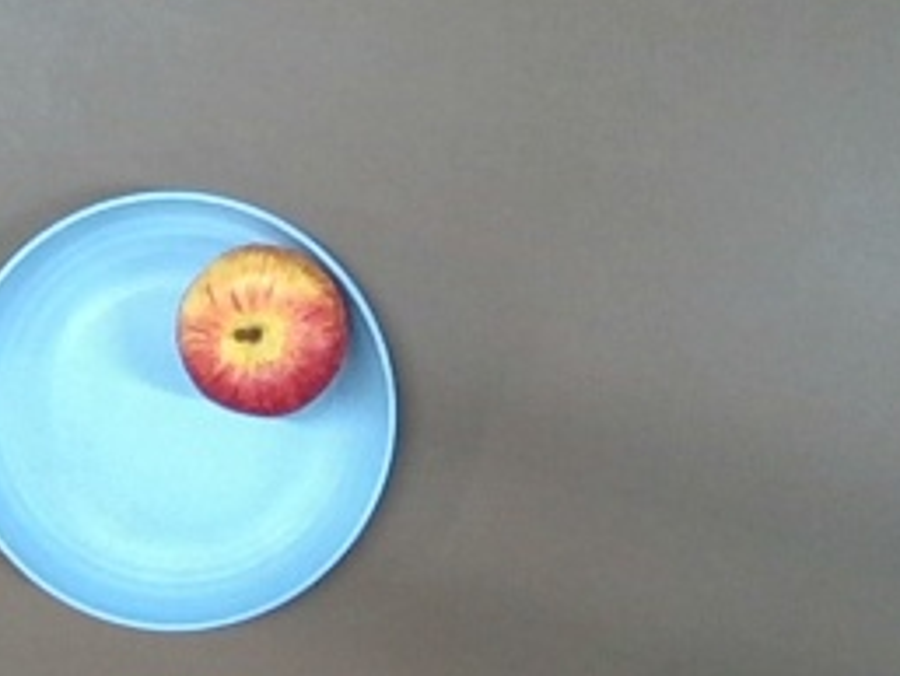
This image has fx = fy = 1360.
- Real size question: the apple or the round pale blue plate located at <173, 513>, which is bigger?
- the round pale blue plate
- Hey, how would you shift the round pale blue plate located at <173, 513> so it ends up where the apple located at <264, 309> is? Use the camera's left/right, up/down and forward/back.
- right by 4.4 cm / up by 8.9 cm / back by 7.4 cm
